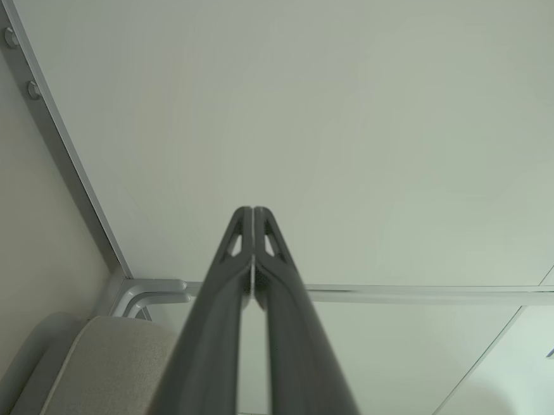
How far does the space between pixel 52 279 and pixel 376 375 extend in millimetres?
1056

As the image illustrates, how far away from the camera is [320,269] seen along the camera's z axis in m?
0.811

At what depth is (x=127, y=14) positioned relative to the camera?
45.2 cm

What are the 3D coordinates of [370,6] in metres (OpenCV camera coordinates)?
(0.137, -0.294, 0.450)

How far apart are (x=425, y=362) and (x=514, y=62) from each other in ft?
3.028

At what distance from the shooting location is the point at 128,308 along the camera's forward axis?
2.803 feet

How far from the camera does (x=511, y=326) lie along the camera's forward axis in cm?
90.9

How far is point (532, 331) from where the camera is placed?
36.24 inches

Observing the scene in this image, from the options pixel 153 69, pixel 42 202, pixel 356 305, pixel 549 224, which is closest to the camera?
pixel 153 69

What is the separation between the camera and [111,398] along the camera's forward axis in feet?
1.669

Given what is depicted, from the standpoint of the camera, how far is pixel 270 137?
23.05 inches

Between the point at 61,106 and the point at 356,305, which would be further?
the point at 356,305

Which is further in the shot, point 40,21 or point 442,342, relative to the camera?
point 442,342

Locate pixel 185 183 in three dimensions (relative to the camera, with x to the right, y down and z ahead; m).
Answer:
(-0.197, -0.054, 0.651)

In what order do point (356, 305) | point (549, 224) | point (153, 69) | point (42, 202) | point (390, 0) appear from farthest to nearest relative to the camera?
point (356, 305) → point (549, 224) → point (42, 202) → point (153, 69) → point (390, 0)

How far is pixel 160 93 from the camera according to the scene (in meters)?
0.533

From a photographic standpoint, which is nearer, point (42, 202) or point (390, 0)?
point (390, 0)

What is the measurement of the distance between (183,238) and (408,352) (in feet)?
2.597

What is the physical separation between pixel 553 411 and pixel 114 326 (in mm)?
1595

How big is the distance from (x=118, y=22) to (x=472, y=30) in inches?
21.43

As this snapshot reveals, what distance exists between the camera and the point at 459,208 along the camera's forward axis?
67.0cm

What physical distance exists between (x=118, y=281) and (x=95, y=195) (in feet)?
1.189

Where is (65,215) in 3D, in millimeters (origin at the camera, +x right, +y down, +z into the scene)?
(-499, 19, 674)
